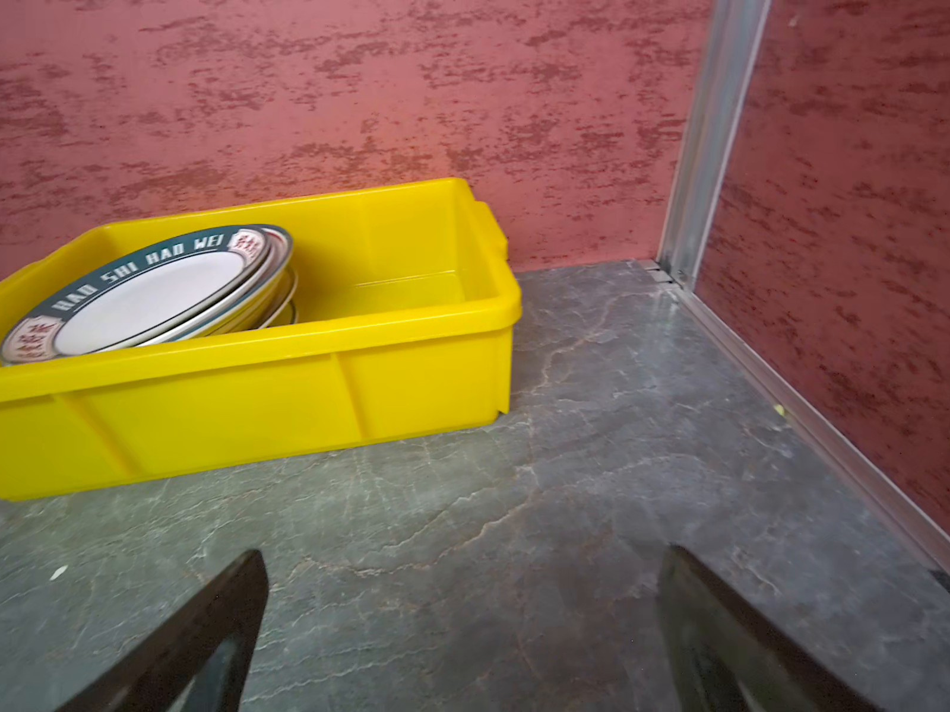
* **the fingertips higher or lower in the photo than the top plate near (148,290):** lower
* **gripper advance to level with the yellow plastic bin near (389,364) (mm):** 134
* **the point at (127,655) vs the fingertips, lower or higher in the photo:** lower
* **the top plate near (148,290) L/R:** left
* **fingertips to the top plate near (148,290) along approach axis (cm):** 24.0
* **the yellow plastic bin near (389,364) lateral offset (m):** left by 0.039
